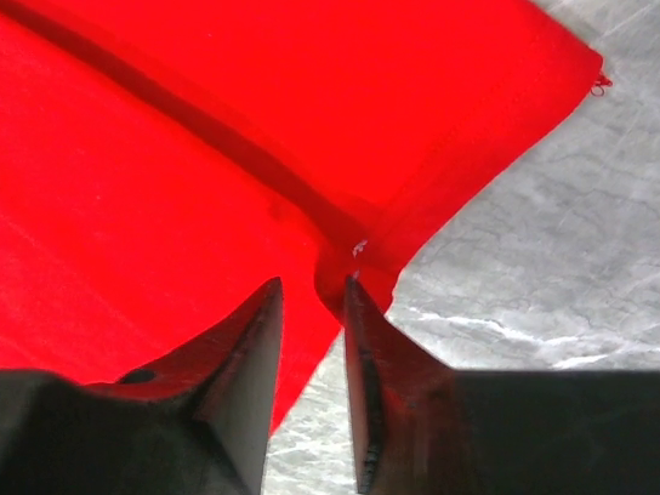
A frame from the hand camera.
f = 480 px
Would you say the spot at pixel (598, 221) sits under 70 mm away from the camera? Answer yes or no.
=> No.
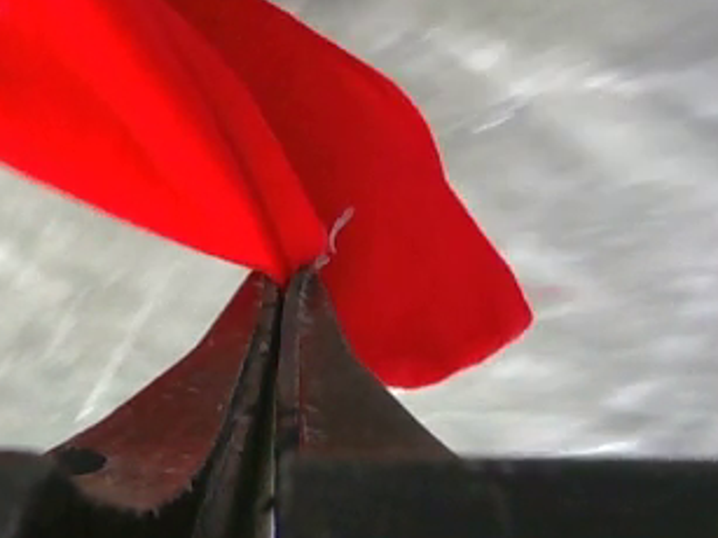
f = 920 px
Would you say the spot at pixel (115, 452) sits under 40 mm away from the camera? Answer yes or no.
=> No.
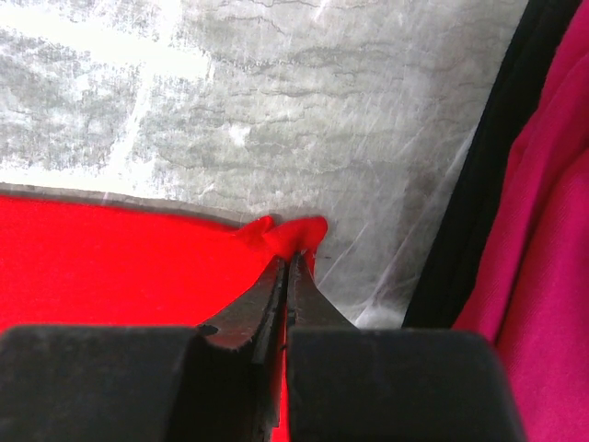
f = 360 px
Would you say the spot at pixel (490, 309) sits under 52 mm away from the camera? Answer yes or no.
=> No.
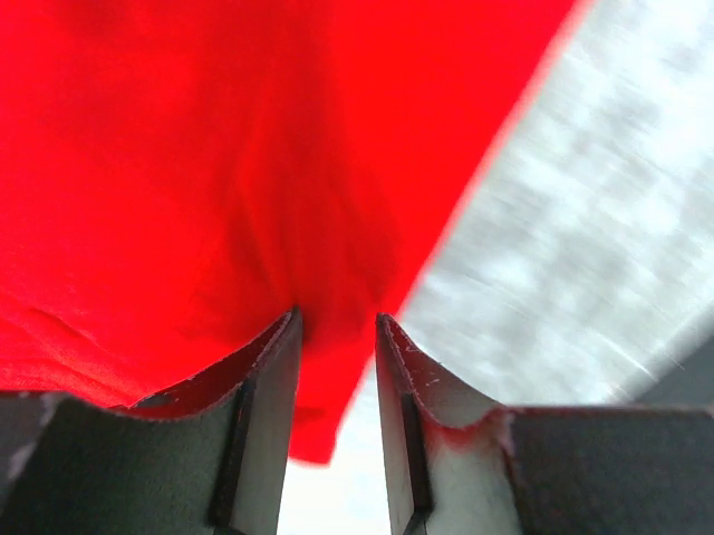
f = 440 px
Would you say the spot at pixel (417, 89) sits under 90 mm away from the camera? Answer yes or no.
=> No.
